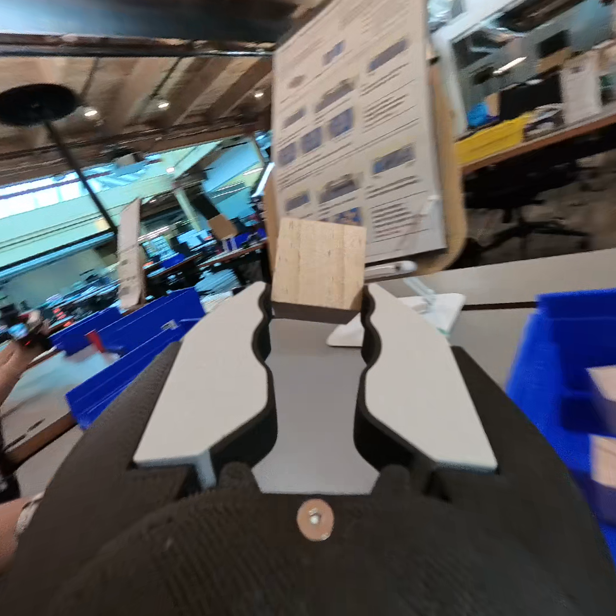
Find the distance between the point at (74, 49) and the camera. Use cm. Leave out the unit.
308.5
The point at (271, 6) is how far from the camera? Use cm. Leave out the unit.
319.1
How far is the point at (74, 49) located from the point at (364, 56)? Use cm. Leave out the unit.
414.8
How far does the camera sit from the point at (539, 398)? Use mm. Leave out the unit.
239
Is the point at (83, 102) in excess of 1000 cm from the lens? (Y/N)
N
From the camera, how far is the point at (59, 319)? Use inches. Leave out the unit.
164.9
